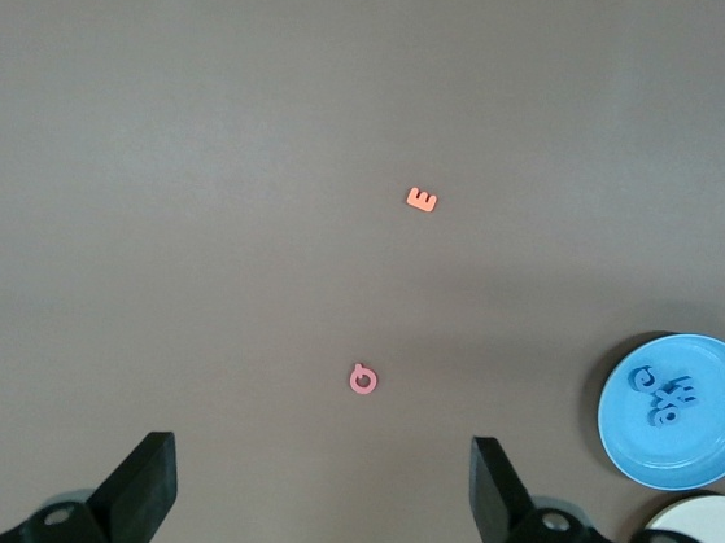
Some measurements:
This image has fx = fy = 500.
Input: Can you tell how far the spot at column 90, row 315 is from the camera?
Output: 616 mm
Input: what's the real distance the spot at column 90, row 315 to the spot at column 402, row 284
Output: 389 mm
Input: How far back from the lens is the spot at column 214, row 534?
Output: 653 mm
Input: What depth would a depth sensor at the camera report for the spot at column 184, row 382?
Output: 628 mm
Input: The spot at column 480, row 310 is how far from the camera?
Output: 617 mm
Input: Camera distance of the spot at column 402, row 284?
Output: 613 mm
